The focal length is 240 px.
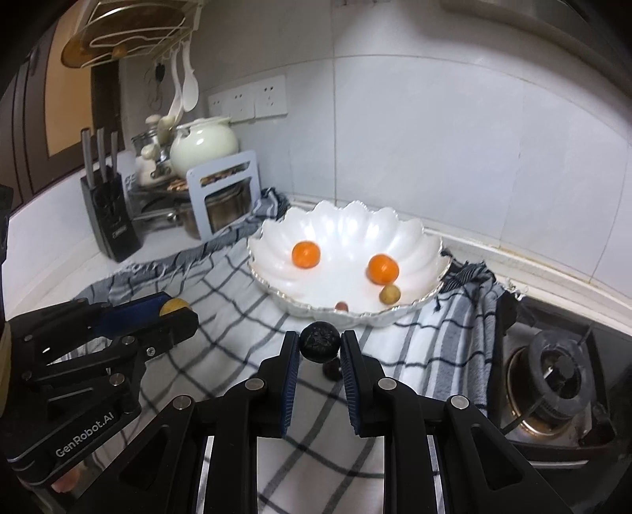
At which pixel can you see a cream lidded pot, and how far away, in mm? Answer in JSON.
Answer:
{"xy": [203, 146], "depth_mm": 400}

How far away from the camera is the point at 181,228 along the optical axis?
1.850 ft

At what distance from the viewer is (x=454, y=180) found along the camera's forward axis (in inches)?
13.75

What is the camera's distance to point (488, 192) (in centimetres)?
32.5

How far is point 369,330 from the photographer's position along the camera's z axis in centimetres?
29.1

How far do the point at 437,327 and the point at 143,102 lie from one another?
827 millimetres

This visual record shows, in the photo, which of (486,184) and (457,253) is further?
(457,253)

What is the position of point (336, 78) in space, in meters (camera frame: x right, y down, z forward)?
(0.030, -0.351, 0.338)

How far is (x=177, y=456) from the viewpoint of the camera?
4.1 centimetres

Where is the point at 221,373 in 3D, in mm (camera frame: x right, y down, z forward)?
(-111, 114, 241)

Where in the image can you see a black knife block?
(109, 213)

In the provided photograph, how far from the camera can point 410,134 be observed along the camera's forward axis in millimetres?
344

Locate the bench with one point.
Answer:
(72, 275)

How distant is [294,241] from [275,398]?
352 mm

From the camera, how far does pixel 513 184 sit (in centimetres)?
29.0

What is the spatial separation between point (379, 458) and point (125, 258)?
24.95 inches

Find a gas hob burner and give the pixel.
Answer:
(557,379)

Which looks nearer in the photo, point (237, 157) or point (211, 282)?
point (211, 282)

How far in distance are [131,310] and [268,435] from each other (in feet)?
0.369

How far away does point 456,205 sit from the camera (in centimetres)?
37.1

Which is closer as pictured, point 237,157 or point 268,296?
point 268,296
